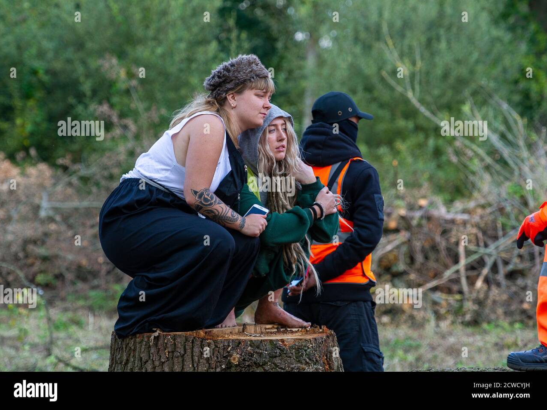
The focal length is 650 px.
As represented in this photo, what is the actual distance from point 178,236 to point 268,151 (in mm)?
771

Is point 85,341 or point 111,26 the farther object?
point 111,26

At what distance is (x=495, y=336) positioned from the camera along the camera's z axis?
25.1ft

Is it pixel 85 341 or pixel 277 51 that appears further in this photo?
pixel 277 51

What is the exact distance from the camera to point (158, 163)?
3457 millimetres

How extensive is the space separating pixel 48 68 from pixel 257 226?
15376 millimetres

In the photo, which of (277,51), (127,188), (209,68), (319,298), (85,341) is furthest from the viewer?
(277,51)

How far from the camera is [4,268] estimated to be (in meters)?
9.39

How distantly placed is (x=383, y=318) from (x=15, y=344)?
463 cm

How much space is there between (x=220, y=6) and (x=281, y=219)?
1465 cm

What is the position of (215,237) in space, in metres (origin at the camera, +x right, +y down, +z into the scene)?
(-0.29, 0.16, 3.26)

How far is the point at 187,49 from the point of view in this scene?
1550 centimetres

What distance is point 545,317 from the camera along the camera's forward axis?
342cm

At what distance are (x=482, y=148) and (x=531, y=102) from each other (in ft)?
11.8

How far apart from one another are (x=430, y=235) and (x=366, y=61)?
31.5 ft

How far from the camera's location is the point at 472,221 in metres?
8.69

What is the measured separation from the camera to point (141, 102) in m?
14.7

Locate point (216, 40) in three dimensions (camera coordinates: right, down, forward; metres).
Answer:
(-1.41, -4.12, 16.14)

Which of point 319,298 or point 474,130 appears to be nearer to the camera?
point 319,298

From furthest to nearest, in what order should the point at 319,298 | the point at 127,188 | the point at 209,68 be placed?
1. the point at 209,68
2. the point at 319,298
3. the point at 127,188

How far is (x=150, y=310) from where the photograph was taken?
11.1 ft

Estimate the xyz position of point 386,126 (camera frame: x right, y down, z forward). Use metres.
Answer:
(3.04, -2.09, 17.34)

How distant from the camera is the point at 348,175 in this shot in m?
4.10
